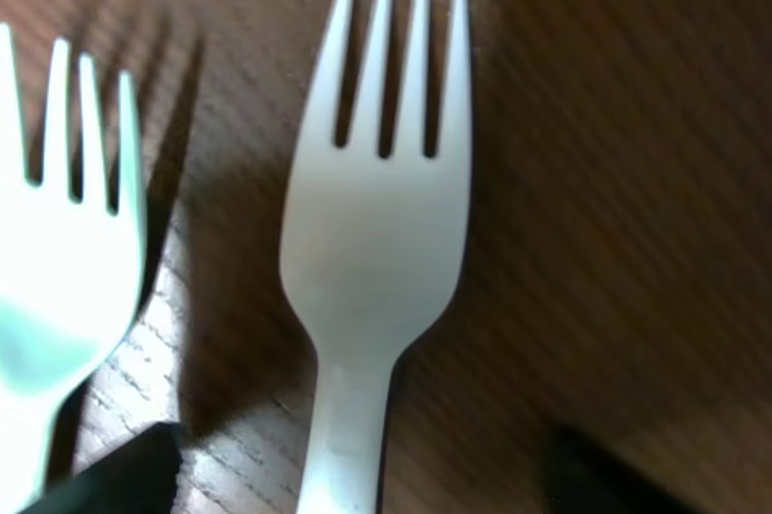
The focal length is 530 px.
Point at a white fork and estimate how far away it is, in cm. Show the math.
Pixel: (375, 220)
Edges: (280, 260), (457, 281)
Apparent span = √((457 - 280)² + (281 - 260)²) = 178 px
True span ≈ 2.6 cm
Depth = focal length × true span / apparent span = 530 × 2.6 / 178 = 7.7 cm
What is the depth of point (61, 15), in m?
0.08
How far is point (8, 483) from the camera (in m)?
0.09
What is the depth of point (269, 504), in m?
0.10
